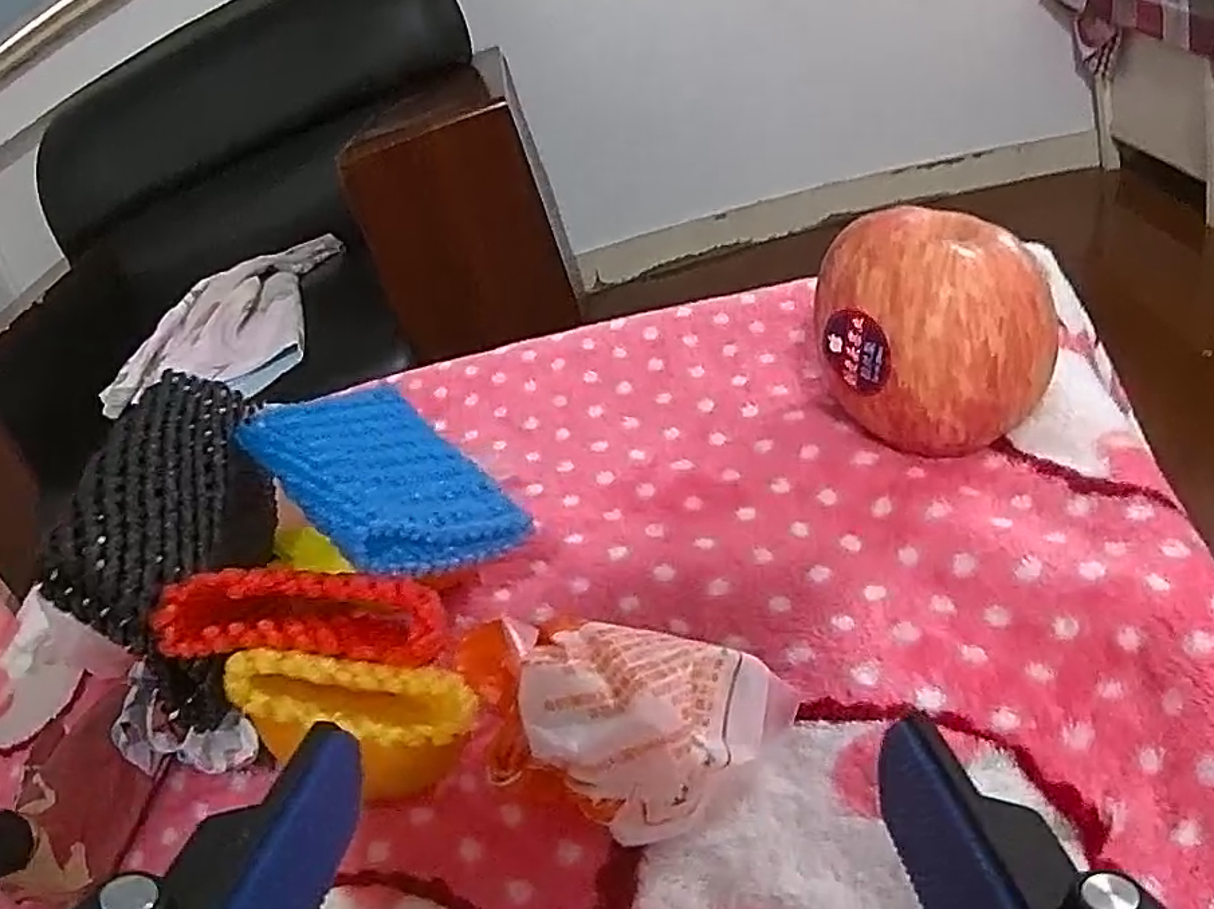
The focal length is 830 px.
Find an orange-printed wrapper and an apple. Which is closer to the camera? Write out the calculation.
Orange-printed wrapper: pixel (655, 712), depth ≈ 16.2 cm
Apple: pixel (936, 350), depth ≈ 22.4 cm
Comparison: 16.2 < 22.4
Answer: orange-printed wrapper
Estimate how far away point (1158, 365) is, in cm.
102.4
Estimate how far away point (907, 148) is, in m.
1.503
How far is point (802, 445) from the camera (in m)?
0.277
